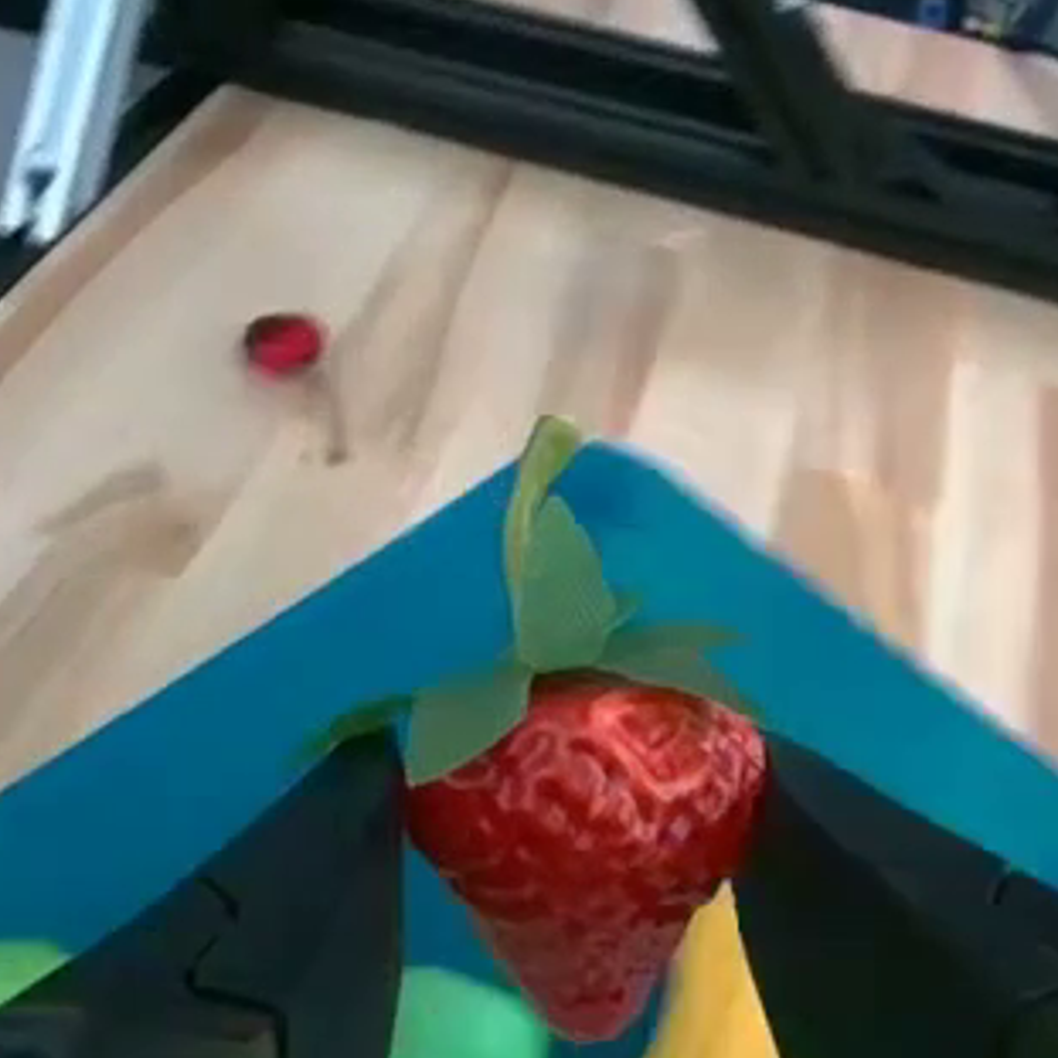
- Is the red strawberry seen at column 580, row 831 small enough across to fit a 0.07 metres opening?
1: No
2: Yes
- 2
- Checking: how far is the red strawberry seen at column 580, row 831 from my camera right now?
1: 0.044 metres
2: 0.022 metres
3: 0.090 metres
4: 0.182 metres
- 3
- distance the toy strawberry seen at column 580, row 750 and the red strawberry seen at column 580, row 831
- 0.007 metres
